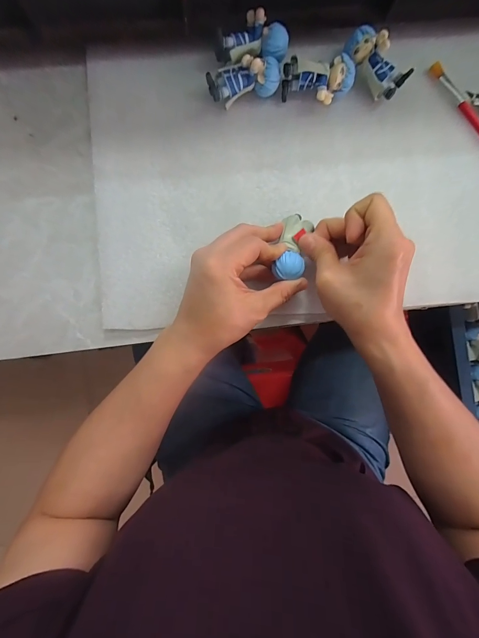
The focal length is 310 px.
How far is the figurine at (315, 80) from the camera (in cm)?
27.5
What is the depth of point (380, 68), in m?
0.262
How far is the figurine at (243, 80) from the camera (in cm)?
26.7
